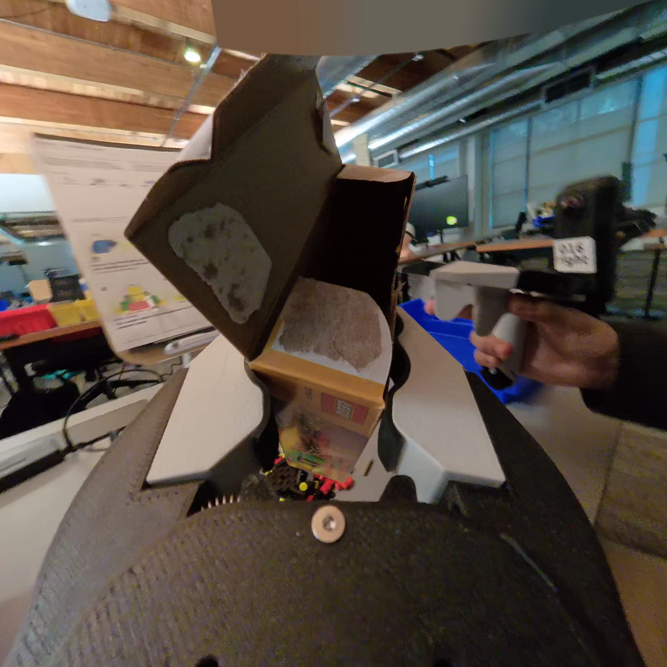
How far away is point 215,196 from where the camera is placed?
0.06 meters

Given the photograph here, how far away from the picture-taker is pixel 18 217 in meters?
4.88

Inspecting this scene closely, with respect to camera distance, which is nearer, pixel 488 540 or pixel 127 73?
pixel 488 540

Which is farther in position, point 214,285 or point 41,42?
point 41,42

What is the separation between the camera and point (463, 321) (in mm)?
581

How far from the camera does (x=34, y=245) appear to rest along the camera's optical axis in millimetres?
4936

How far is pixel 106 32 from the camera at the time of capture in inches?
117.26

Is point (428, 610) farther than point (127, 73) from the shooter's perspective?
No

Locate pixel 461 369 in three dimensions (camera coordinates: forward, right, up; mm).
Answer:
(91, 42, -12)

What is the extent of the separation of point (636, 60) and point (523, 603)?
685.9cm

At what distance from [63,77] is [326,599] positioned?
16.391 ft

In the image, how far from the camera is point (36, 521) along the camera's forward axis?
330 millimetres

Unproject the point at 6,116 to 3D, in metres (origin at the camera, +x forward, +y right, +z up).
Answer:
(3.531, -4.122, 2.737)

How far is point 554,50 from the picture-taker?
12.009ft

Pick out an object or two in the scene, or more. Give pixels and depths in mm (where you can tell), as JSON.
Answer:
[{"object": "blue bin", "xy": [451, 335]}, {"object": "yellow lego box", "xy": [324, 415], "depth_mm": 92}]

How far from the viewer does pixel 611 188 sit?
23.1cm

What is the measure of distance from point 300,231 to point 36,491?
54.4cm

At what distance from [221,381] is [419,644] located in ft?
0.24
